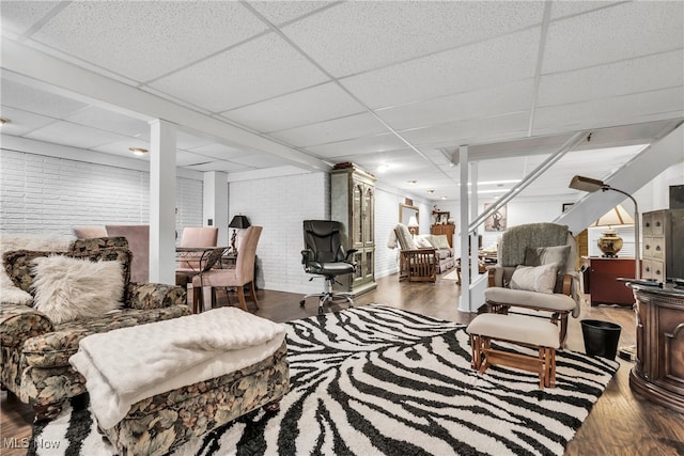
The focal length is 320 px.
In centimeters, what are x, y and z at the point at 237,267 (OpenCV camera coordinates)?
(-132, 50, 400)

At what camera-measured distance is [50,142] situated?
4.20m

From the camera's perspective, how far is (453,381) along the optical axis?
2.11 m

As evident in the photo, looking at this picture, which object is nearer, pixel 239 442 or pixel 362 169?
pixel 239 442

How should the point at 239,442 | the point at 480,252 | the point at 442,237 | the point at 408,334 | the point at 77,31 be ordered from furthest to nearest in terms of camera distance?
the point at 442,237 > the point at 480,252 > the point at 408,334 > the point at 77,31 > the point at 239,442

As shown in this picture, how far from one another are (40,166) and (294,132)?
11.4ft

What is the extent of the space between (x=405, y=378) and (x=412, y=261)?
15.3 ft

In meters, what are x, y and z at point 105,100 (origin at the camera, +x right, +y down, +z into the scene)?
(-1.82, -0.98, 2.43)

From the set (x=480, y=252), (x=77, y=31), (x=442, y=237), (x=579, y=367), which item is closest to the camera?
(x=77, y=31)

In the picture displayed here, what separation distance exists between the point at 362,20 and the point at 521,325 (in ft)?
6.96

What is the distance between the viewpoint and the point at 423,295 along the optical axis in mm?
5188

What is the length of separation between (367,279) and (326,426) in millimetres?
4016

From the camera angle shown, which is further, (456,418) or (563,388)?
(563,388)

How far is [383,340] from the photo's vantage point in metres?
2.95

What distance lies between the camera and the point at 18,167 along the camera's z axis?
13.1 feet

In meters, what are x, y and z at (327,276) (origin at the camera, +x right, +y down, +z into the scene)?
(-0.20, 0.66, 4.31)

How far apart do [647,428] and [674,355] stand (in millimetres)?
489

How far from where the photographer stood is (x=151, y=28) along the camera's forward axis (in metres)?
1.85

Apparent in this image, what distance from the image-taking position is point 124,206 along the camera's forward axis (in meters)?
5.06

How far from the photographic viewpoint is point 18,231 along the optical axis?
3.99 m

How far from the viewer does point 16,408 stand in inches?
71.6

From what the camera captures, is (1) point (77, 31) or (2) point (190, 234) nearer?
(1) point (77, 31)

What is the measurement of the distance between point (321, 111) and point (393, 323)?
237cm
